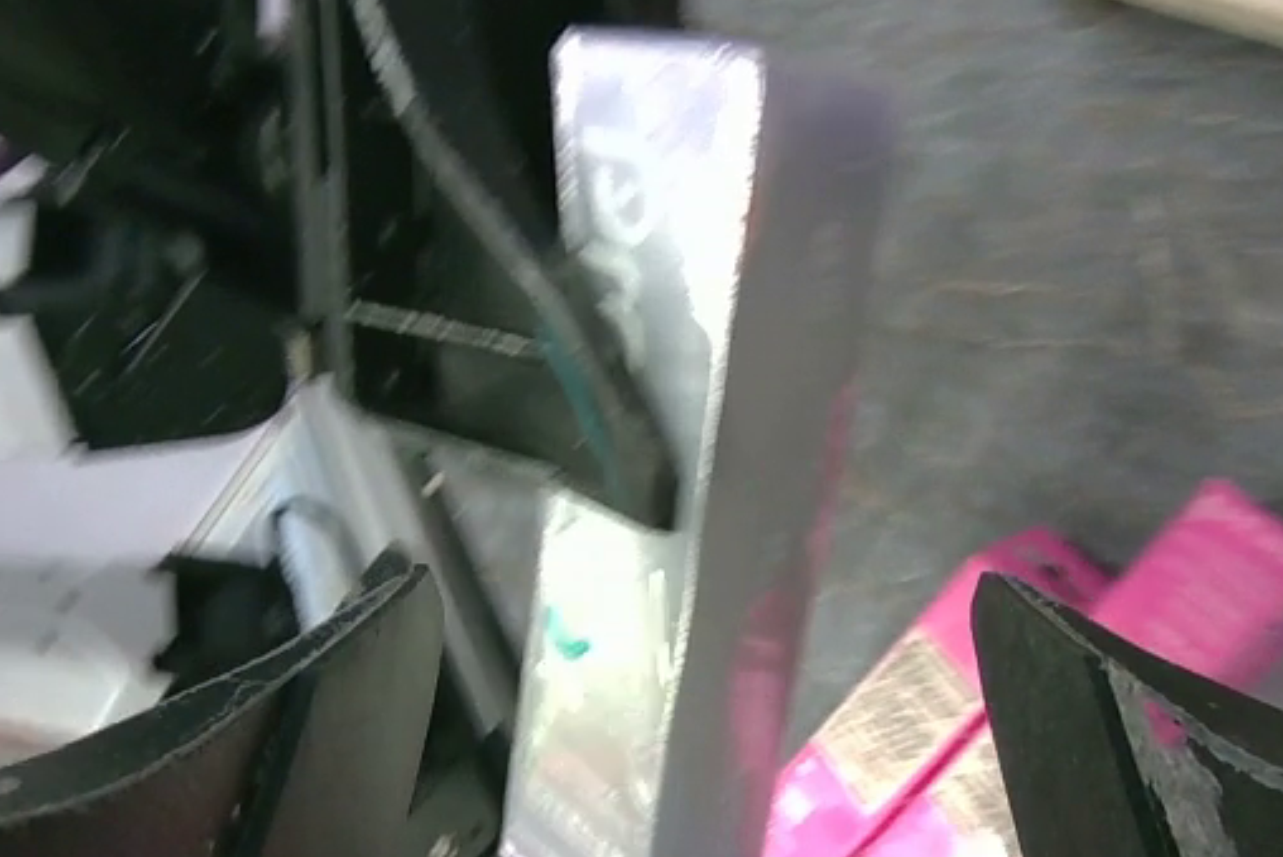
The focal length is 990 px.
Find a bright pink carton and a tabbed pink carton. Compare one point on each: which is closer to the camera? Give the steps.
Bright pink carton: at (913, 711), depth ≈ 31.7 cm
Tabbed pink carton: at (1226, 587), depth ≈ 27.0 cm
Comparison: 27.0 < 31.7
Closer to the camera: tabbed pink carton
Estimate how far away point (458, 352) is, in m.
0.198
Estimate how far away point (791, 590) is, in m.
0.188
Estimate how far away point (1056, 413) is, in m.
0.353
